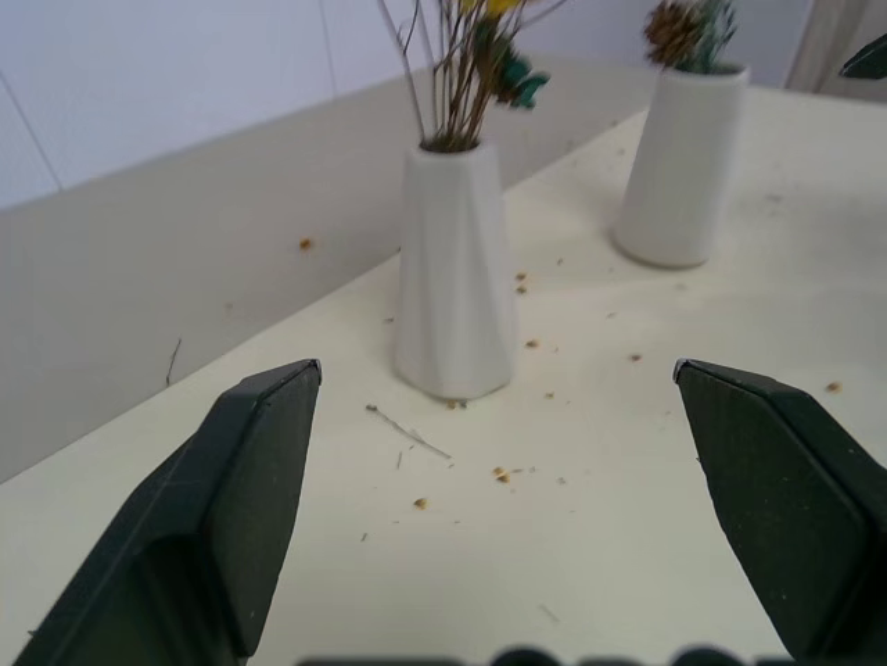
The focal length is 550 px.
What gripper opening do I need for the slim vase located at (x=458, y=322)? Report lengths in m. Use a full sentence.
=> The slim vase located at (x=458, y=322) is roughly 0.059 m across.
